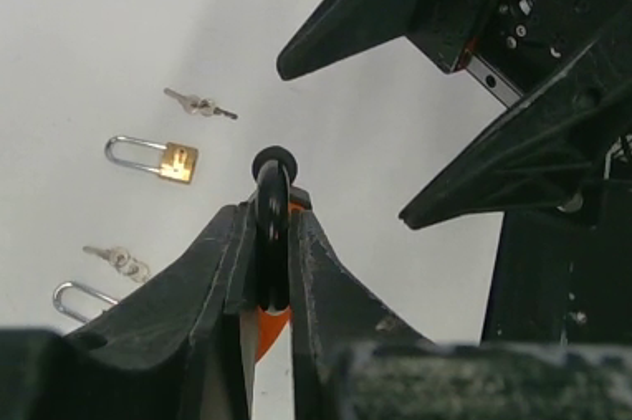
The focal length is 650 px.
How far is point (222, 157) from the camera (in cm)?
54.9
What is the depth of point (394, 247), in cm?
54.7
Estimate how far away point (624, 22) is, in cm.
22.6
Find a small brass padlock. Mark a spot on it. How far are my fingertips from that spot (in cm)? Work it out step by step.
Where the fingertips would meet: at (275, 217), depth: about 15.0 cm
Small brass padlock: at (179, 157), depth: about 53.3 cm
Ahead = object depth - fingertip depth = 53.3 - 15.0 = 38.3 cm
Right of the fingertips: about -9.0 cm
Down from the fingertips: about -0.7 cm
Distance = sqrt(ahead^2 + right^2 + down^2) = sqrt(38.3^2 + (-9.0)^2 + (-0.7)^2) = 39.3 cm
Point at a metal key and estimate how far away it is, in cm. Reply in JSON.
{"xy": [191, 103], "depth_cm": 56.1}
